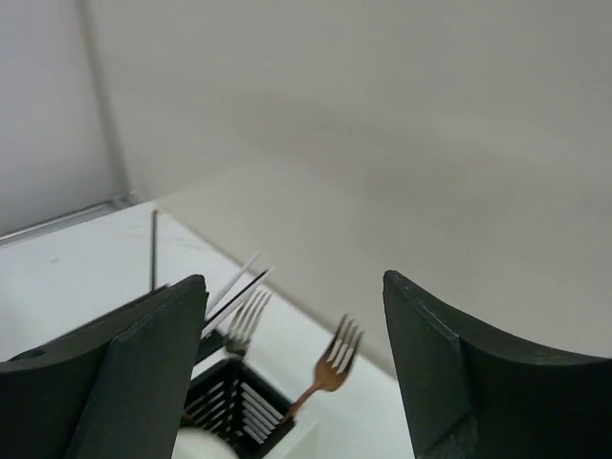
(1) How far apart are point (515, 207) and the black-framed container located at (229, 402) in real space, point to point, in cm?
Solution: approx 29.1 cm
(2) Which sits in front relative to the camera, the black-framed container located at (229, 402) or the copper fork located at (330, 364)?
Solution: I'd say the copper fork.
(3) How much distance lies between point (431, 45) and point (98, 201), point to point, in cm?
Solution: Looks like 84.5 cm.
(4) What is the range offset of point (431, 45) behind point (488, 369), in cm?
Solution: About 23.8 cm further away.
